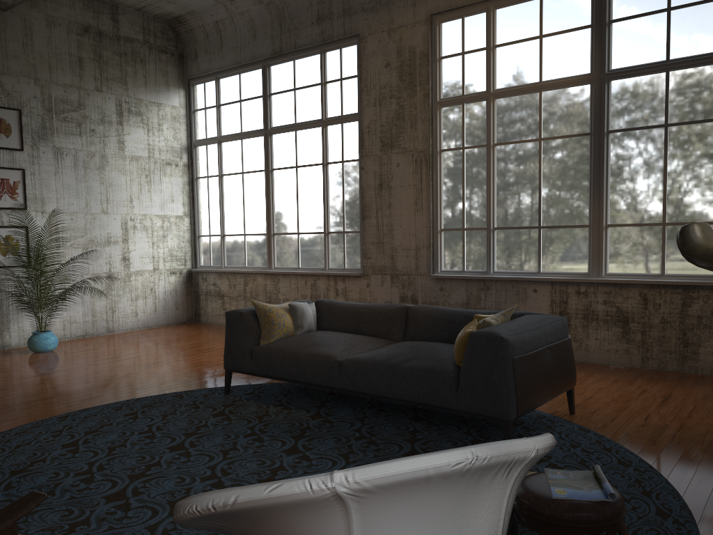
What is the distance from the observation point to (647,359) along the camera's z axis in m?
6.73

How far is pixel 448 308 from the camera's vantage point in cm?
550

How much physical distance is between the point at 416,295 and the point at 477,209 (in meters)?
1.43

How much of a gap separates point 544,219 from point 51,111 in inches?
283

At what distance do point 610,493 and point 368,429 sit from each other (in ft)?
8.44

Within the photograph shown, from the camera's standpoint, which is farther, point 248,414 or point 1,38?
point 1,38

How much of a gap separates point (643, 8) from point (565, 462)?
16.8ft

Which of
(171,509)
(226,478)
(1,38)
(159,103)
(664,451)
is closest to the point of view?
(171,509)

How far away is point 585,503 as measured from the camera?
230 centimetres

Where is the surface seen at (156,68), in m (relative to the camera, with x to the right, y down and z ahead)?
(-3.41, -3.72, 10.51)

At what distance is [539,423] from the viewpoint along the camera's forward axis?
4827 mm

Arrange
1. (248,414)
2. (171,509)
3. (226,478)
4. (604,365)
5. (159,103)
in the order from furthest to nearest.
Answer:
(159,103), (604,365), (248,414), (226,478), (171,509)

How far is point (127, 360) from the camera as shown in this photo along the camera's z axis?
25.4 ft

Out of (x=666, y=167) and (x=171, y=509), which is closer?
(x=171, y=509)

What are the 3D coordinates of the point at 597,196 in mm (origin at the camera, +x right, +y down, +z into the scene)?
(2714, -1022, 6963)

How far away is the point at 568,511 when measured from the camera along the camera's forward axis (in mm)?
2273

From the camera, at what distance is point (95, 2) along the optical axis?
31.5 ft

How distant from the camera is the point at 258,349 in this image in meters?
5.59

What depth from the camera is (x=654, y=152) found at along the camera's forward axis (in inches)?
260

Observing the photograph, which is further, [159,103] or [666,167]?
[159,103]

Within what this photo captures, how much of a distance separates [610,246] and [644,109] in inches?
59.2

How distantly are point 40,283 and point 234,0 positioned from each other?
527cm

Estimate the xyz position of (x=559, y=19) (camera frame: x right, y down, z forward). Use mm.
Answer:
(2331, -3072, 7089)
